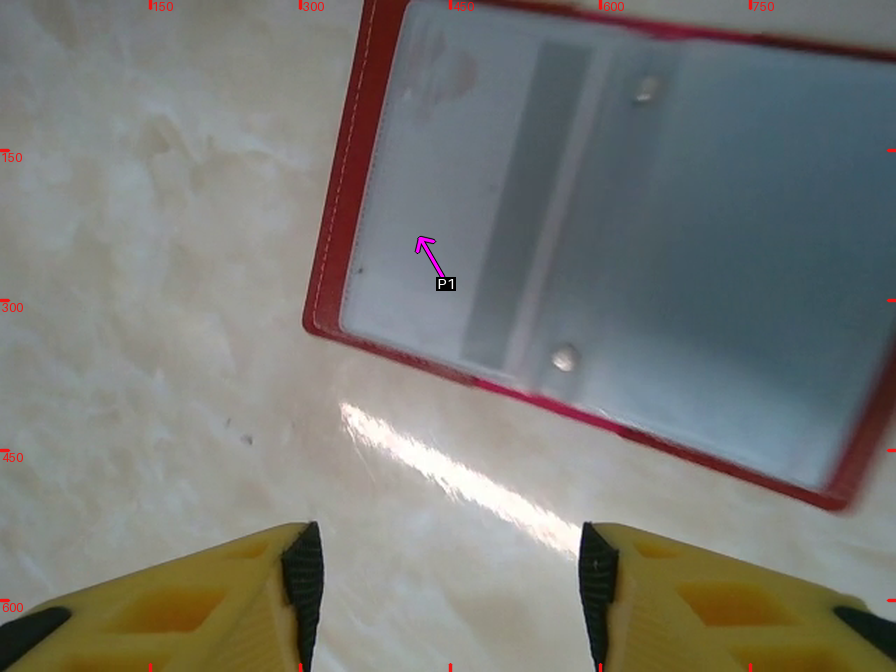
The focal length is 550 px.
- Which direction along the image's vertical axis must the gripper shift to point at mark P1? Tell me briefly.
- That's a move up.
